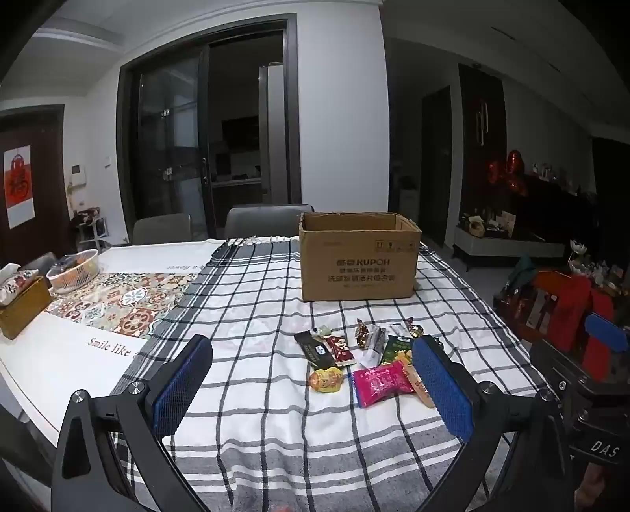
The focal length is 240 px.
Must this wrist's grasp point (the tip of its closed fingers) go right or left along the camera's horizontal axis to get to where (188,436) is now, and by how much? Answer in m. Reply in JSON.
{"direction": "left", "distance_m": 0.150}

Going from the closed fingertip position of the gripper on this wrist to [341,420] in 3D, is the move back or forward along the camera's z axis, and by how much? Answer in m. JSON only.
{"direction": "forward", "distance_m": 0.117}

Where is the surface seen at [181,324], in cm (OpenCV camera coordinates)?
(-25.8, 11.2, 42.0)

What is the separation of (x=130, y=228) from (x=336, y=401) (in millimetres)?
2232

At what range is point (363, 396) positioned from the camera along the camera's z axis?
0.27 metres

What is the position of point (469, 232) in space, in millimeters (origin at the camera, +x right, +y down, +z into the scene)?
(1601, -354, 2063)

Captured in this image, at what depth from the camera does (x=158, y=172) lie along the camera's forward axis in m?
1.58

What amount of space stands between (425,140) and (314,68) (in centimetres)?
248.0

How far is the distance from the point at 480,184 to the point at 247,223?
99.52 inches

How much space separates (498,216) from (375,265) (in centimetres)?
268.2

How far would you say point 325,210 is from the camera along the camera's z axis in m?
1.60

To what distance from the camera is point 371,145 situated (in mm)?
1410

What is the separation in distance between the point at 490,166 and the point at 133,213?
3.63m

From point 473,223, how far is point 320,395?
2492 mm

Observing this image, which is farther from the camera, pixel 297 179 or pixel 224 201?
pixel 224 201

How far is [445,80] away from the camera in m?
1.93

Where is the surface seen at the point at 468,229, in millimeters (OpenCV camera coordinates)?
(1608, -399, 2096)

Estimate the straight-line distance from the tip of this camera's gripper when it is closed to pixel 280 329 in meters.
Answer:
0.30

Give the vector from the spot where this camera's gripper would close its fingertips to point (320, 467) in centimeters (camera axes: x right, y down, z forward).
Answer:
(0.9, 17.6, 6.1)

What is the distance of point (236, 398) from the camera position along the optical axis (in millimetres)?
278

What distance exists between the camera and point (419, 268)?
62.0 cm

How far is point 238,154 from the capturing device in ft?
11.46

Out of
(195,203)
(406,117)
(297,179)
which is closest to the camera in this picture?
(297,179)

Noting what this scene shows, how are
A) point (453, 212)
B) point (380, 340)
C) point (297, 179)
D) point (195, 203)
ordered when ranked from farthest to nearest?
point (453, 212) → point (195, 203) → point (297, 179) → point (380, 340)

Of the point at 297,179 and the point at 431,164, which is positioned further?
the point at 431,164

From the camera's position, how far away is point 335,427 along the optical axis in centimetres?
23.8

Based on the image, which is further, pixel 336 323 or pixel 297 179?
pixel 297 179
